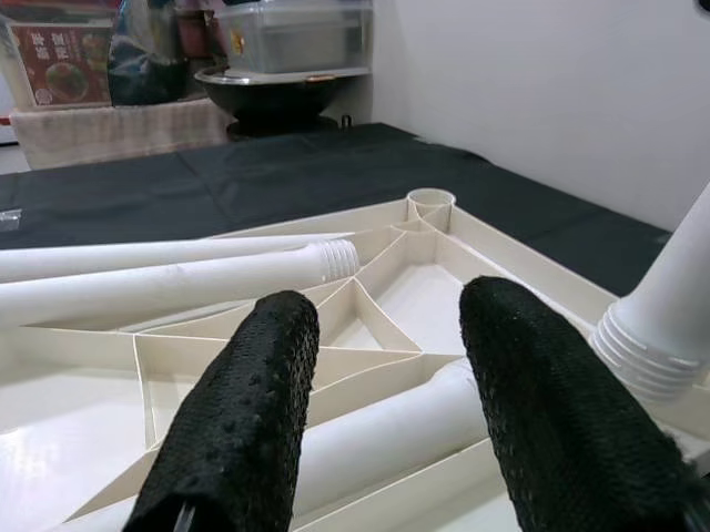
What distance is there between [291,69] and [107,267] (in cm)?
70.0

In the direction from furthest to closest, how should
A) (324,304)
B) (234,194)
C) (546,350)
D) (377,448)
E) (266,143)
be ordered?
(266,143) > (234,194) > (324,304) > (377,448) > (546,350)

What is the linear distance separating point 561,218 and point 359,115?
602 mm

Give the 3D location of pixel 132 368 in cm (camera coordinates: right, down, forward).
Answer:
(-14.1, 6.5, 28.1)

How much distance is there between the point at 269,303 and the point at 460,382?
0.169m

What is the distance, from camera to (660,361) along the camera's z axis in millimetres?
209

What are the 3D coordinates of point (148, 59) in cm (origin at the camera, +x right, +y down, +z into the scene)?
(-48.5, -47.6, 103.9)

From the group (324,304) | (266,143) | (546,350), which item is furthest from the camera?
(266,143)

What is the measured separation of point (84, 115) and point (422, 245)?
36.98 inches

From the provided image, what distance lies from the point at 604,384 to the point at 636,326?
0.183m

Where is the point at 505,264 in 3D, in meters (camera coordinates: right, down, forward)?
(0.135, 0.000, 0.411)

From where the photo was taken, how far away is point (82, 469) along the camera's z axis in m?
0.230

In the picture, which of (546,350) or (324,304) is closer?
(546,350)

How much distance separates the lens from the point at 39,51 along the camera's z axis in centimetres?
95.0

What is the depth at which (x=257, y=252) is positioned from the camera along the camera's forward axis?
0.378 m

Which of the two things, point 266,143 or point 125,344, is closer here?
point 125,344

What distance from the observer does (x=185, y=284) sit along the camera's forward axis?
313 millimetres

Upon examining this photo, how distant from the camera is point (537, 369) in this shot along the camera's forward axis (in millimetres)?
68

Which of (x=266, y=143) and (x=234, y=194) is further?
(x=266, y=143)

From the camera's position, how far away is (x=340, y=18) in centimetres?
88.7

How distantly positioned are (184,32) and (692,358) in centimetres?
121.2

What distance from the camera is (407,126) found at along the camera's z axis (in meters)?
0.882

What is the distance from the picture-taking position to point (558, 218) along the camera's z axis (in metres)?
0.530
